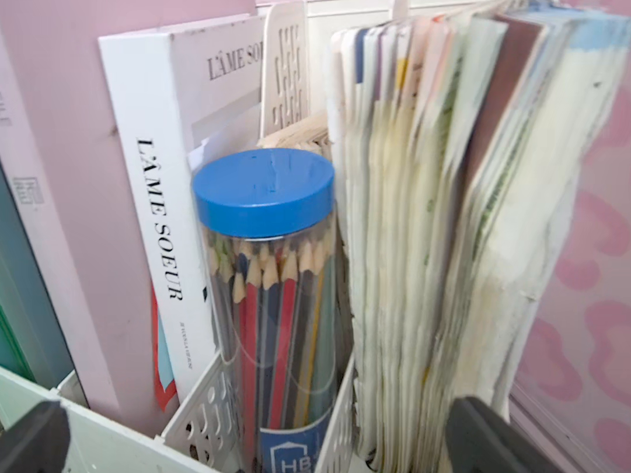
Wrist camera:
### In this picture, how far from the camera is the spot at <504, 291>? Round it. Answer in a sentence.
The depth of the spot at <504, 291> is 18 centimetres.

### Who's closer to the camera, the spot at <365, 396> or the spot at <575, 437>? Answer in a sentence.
Of the two, the spot at <365, 396> and the spot at <575, 437>, the one nearest the camera is the spot at <365, 396>.

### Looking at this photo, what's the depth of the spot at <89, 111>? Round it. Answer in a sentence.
The spot at <89, 111> lies at roughly 18 centimetres from the camera.

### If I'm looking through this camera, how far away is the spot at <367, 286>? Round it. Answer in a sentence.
The camera is separated from the spot at <367, 286> by 21 centimetres.

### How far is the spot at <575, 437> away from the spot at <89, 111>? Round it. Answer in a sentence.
The actual distance between the spot at <575, 437> and the spot at <89, 111> is close to 43 centimetres.

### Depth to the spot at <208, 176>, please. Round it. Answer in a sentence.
The estimated depth of the spot at <208, 176> from the camera is 18 centimetres.

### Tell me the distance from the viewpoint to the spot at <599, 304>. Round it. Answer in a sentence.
The estimated depth of the spot at <599, 304> from the camera is 33 centimetres.

